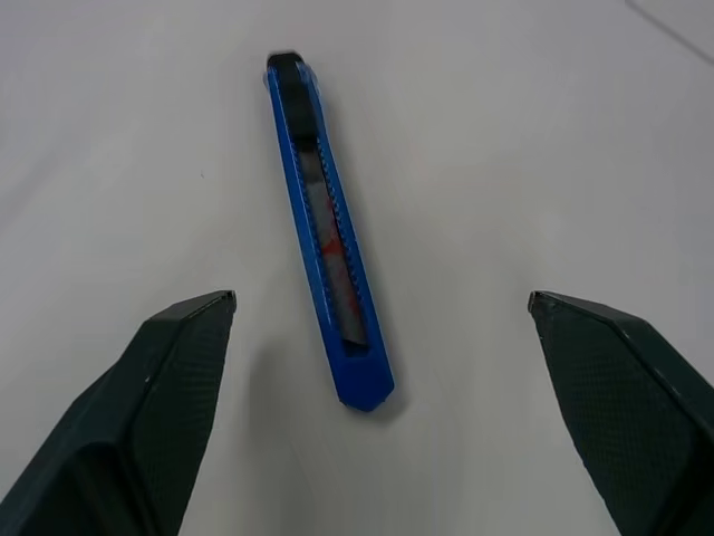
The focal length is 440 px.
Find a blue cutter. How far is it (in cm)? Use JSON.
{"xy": [353, 341], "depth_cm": 11.1}
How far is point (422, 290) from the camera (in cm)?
12.7
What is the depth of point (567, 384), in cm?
8.6
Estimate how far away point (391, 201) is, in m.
0.139
